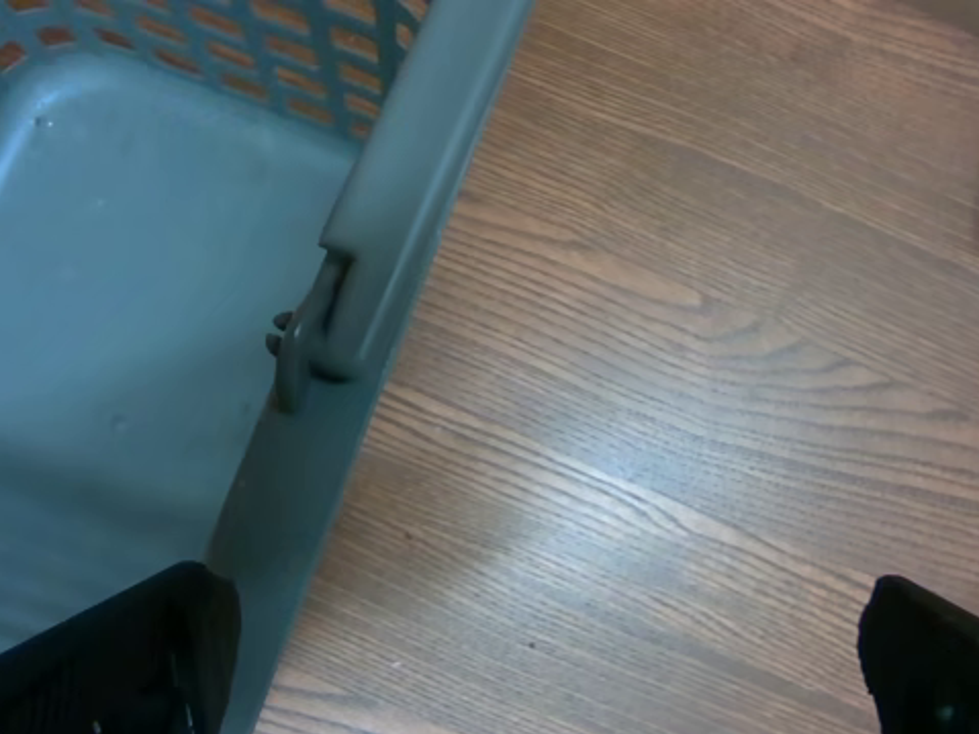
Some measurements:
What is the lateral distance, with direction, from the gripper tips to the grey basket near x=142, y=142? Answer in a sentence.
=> Compared with the fingertips, the grey basket near x=142, y=142 sits off to the side by 230 mm left.
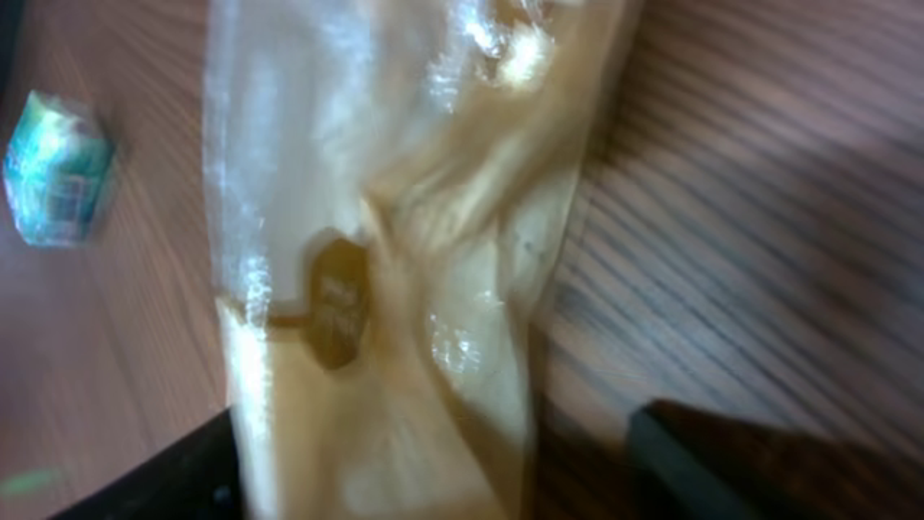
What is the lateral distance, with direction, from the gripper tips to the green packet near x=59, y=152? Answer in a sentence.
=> Compared with the fingertips, the green packet near x=59, y=152 sits off to the side by 217 mm left.
